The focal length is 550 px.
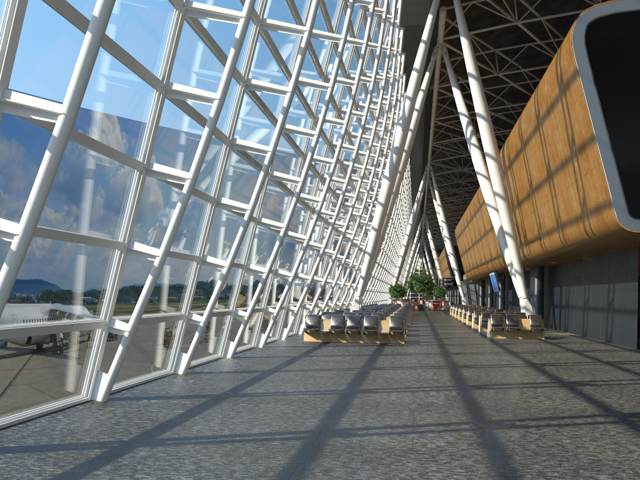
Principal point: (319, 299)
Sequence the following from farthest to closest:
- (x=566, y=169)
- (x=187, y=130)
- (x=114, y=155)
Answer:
(x=566, y=169), (x=187, y=130), (x=114, y=155)

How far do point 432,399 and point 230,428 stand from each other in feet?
10.6

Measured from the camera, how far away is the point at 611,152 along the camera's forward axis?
510 inches

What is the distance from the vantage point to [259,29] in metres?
10.1

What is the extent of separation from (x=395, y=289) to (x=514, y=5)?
3097cm

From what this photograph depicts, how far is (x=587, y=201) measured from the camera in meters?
14.5

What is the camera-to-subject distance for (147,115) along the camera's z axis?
742 cm

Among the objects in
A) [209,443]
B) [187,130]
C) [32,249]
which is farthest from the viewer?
[187,130]

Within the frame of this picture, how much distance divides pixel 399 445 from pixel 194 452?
79.3 inches

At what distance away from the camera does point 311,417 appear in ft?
22.3

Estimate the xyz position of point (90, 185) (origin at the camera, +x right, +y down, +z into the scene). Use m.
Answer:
(-2.77, -1.37, 6.64)

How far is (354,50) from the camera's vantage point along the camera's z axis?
18.3 metres

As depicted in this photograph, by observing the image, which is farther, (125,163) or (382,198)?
(382,198)

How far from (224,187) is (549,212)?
40.4 feet

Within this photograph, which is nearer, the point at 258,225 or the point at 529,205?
the point at 258,225

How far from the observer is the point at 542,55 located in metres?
36.9

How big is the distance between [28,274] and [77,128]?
171 centimetres

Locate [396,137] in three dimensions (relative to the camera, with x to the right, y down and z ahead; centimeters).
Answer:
(327, -695, 2354)

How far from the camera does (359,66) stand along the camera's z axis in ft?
49.6

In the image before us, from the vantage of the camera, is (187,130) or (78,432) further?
(187,130)

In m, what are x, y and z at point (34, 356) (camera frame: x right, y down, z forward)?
(-3.35, 0.66, 6.46)

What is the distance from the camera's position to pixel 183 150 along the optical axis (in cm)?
867

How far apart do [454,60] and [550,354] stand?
90.1ft
